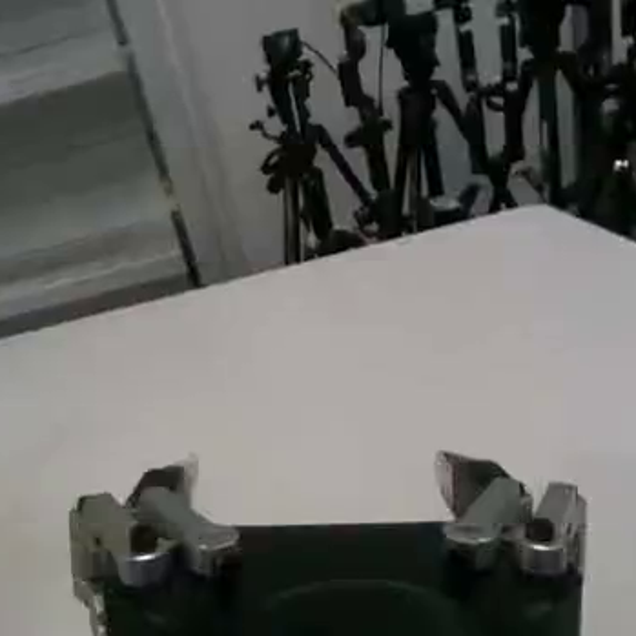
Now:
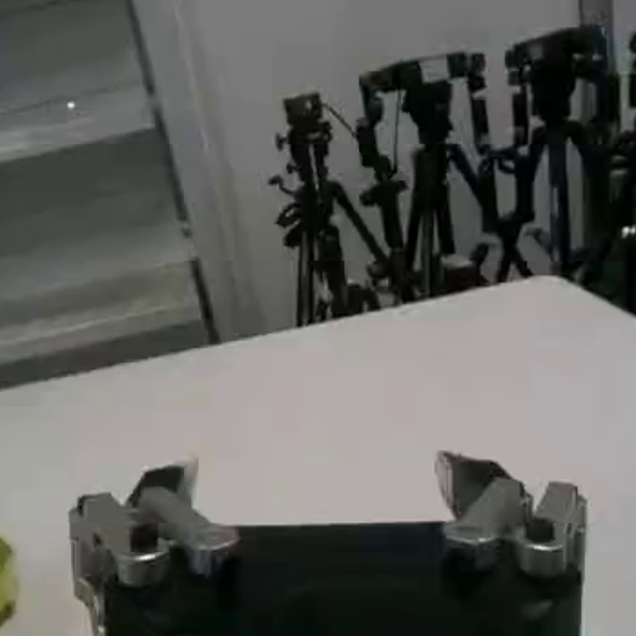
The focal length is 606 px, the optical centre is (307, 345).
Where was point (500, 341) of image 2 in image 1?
[489, 273]
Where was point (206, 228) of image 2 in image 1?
[187, 178]
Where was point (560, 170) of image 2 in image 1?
[550, 104]
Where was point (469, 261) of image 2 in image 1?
[458, 203]
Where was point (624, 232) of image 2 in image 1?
[616, 166]
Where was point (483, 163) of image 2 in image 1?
[471, 99]
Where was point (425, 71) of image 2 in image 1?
[409, 2]
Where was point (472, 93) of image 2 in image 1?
[459, 26]
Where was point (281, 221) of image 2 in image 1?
[264, 168]
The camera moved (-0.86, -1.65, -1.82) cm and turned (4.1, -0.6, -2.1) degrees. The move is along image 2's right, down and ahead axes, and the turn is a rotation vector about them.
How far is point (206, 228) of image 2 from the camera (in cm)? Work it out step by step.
Same point in image 1: (187, 178)
Lens distortion: small
With the camera's turn undone = (187, 178) rotated by (-4.1, 0.6, 2.1) degrees = (201, 220)
Shift in y = 220 − 228 = -8 px, too small to triangulate
Depth ≈ 109.5 cm
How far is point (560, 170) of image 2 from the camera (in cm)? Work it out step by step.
Same point in image 1: (550, 104)
Lens distortion: small
With the camera's turn undone = (550, 104) rotated by (-4.1, 0.6, 2.1) degrees = (559, 161)
Shift in y = 161 − 170 = -9 px, too small to triangulate
Depth ≈ 126.3 cm
